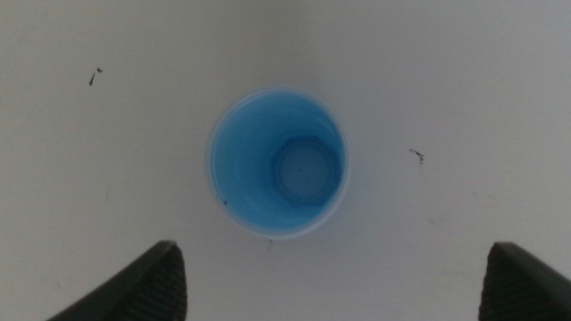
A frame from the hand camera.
The estimated depth of the cup near (276, 163) from the camera is 12.3 inches.
Measured sideways from the fingers, the position of the cup near (276, 163) is 1.1 inches to the left.
